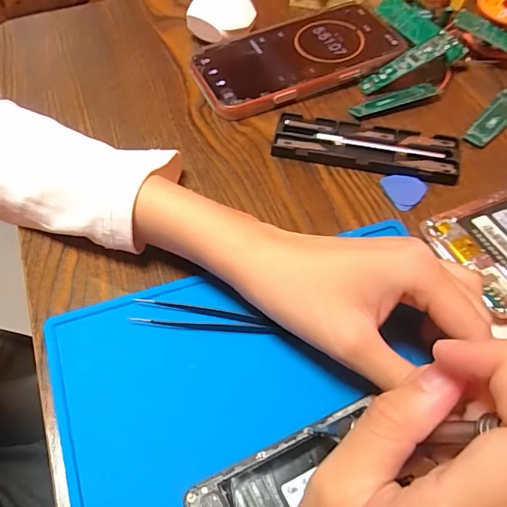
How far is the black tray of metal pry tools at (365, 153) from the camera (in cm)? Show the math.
Endpoints: (274, 135), (460, 163)
Actual size ≈ 13.4 cm
Size in the image = √((460 - 274)² + (163 - 135)²) = 188 px
Focal length ≈ 440 px
Distance from the camera = focal length × actual size / size in the image = 440 × 13.4 / 188 = 31.4 cm
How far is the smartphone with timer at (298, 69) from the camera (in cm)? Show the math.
Endpoints: (201, 92), (390, 28)
Actual size ≈ 16.2 cm
Size in the image = √((390 - 201)² + (92 - 28)²) = 200 px
Distance from the camera = focal length × actual size / size in the image = 440 × 16.2 / 200 = 35.6 cm
